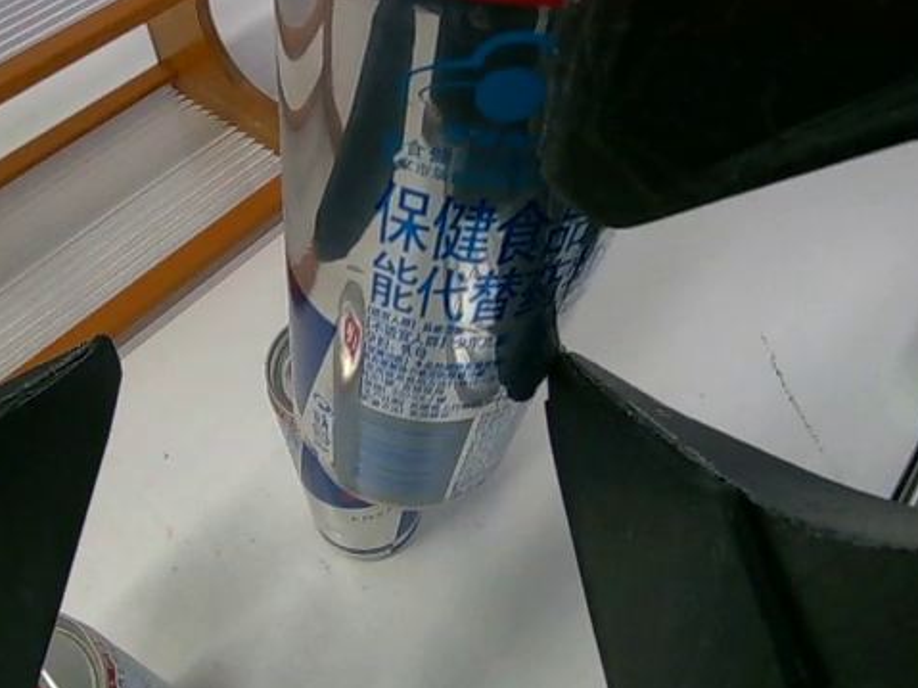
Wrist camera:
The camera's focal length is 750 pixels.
Identify whether the slim can located at [91, 687] is left or right of the gripper in the image.

left

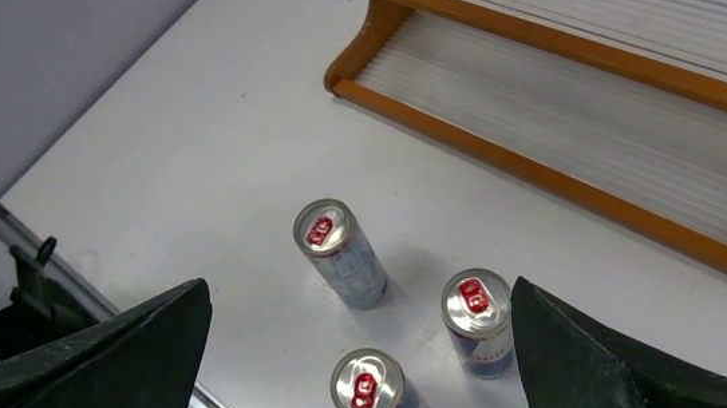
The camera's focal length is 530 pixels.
Identify whether the slim can located at [477, 297] is left or right of the gripper in the image.

right

